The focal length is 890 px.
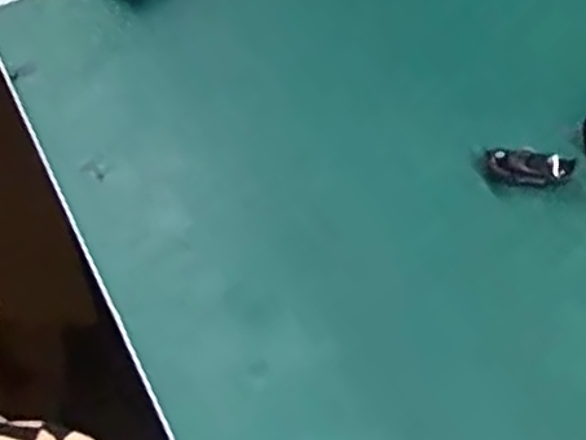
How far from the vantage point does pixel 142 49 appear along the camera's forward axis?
46.6 cm

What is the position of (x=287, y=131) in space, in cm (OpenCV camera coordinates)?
(-0.3, -4.5, 44.1)

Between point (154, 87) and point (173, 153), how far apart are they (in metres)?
0.044

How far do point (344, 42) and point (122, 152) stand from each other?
0.132 m

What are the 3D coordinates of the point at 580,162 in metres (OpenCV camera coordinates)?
(0.137, -0.028, 0.418)

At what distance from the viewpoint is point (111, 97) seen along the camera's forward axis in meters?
0.451

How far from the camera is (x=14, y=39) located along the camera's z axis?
0.478 meters

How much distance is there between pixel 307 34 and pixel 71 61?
124mm

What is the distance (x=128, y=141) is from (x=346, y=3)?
0.471 feet

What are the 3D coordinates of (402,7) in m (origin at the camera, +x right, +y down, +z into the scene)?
(0.062, -0.120, 0.491)

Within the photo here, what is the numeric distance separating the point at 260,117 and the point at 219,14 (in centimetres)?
6.9

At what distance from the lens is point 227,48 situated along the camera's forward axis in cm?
46.2

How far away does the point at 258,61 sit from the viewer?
0.462m

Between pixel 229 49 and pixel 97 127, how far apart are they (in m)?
0.080

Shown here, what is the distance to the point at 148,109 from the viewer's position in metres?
0.451

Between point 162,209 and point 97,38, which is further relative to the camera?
point 97,38

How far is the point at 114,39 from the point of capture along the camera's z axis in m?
0.474

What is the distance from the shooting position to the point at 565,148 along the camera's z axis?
0.427 meters

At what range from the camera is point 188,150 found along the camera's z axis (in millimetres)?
436
